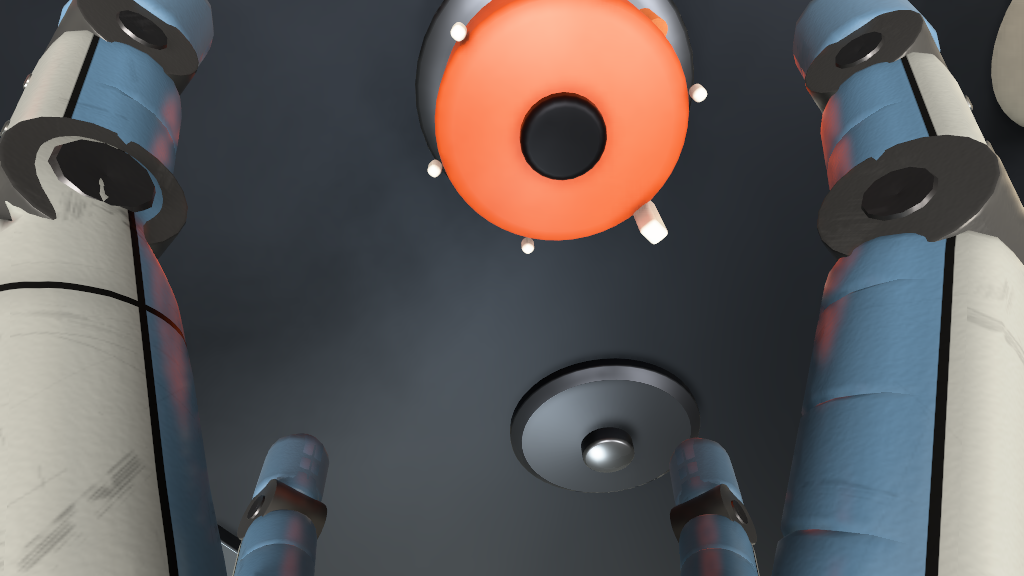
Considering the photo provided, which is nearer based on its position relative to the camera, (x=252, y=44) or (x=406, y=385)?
(x=252, y=44)

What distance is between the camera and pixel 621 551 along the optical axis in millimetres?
476

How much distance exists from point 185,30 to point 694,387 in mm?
341

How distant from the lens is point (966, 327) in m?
0.05

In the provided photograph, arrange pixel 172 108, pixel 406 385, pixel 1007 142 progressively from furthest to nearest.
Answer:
pixel 406 385 > pixel 1007 142 > pixel 172 108

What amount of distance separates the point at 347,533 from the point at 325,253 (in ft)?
0.87

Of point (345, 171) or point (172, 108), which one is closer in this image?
point (172, 108)

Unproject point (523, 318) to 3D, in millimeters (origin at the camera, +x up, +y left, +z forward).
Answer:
(-18, -7, 332)

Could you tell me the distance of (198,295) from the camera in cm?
32.0

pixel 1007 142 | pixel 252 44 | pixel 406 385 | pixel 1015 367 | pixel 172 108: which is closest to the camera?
pixel 1015 367

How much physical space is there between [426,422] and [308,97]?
22.0cm

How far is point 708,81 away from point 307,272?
0.740ft

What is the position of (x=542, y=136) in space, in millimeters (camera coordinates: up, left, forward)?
(54, -11, 203)

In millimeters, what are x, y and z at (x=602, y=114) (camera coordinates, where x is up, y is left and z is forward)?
(63, -33, 206)

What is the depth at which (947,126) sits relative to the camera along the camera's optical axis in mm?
65

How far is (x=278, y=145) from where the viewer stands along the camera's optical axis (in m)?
0.27

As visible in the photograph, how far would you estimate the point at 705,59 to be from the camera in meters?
0.25

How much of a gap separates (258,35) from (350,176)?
0.233 ft

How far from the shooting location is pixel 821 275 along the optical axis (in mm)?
317

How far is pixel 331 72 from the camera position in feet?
0.82

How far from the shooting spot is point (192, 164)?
0.902 ft

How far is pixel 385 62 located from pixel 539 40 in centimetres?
8.8

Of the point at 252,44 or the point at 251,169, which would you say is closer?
the point at 252,44
